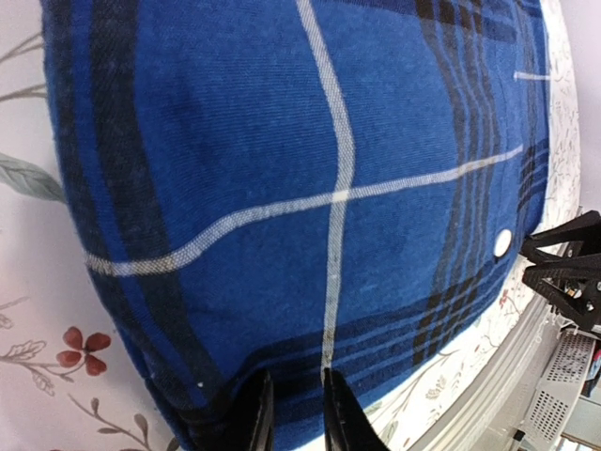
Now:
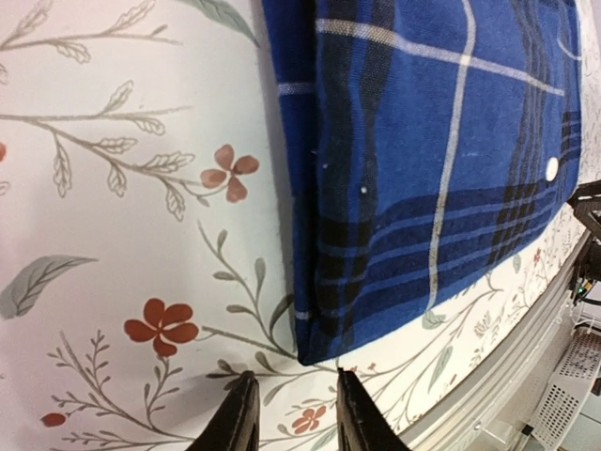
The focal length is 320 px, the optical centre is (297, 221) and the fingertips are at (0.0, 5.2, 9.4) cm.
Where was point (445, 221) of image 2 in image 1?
[338, 348]
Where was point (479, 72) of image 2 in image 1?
[369, 199]
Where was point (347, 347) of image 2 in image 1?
out of view
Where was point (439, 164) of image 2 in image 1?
[317, 308]
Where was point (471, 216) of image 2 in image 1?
[377, 336]
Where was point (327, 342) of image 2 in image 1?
out of view
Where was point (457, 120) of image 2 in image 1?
[337, 263]
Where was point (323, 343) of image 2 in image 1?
out of view
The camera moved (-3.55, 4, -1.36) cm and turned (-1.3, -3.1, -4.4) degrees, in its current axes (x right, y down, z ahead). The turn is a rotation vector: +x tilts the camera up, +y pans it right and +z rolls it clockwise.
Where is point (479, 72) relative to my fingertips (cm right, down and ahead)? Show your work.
Match in image 1: (369, 199)
Lens distortion: too large to triangulate
Depth by eye ~ 8.0 cm
Right of the camera ~ 5.6 cm
Down from the camera ~ -4.5 cm
Offset = (right, down, depth) - fingertips = (5.6, -4.5, 8.0) - (0.0, 5.2, 9.4) = (5.6, -9.7, -1.4) cm
Is that point where the fingertips would close? no
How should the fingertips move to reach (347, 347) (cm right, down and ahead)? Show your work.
Match in image 1: out of view, so can't triangulate
Depth by eye ~ 9.9 cm
Right of the camera ~ 1.7 cm
Down from the camera ~ 4.1 cm
Offset = (right, down, depth) - fingertips = (1.7, 4.1, 9.9) - (0.0, 5.2, 9.4) = (1.7, -1.1, 0.5) cm
Is that point where the fingertips would close? maybe
